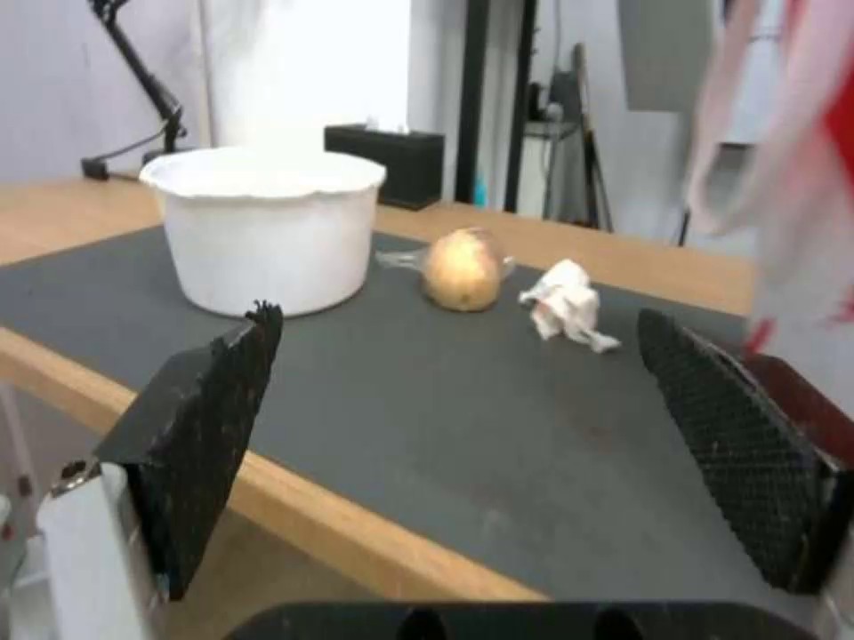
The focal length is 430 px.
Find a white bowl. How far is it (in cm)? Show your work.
Location: (265, 225)
Edges: (165, 231), (371, 231)
Size in pixels = 371 - 165 = 206 px
Actual size: about 18.8 cm
Distance from the camera = focal length * actual size / size in pixels = 430 * 18.8 / 206 = 39.2 cm
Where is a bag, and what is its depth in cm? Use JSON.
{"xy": [796, 189], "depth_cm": 21.7}
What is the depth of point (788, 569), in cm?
7.5
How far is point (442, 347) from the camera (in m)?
0.388
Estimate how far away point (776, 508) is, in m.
0.078
